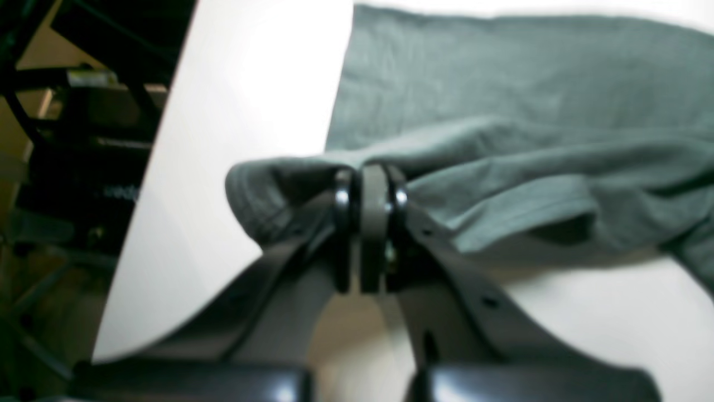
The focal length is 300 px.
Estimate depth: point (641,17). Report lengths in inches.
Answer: 10.2 in.
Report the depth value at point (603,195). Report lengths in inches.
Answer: 8.0 in.
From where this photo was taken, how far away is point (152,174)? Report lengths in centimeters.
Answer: 31.1 cm.
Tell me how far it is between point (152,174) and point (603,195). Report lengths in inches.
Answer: 15.6 in.
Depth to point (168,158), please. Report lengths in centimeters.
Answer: 31.1 cm.
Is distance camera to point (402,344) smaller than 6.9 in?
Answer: Nope.
